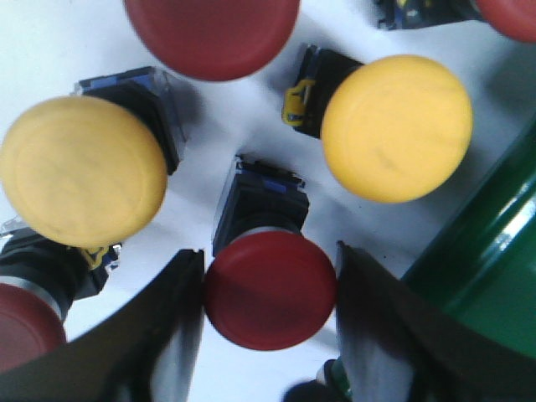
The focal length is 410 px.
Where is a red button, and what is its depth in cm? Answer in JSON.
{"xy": [270, 284], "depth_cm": 11.3}
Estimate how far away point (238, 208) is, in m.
0.15
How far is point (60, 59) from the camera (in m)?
0.16
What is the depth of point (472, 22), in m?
0.17
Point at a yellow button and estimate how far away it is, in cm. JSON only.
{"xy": [397, 125], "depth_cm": 10.3}
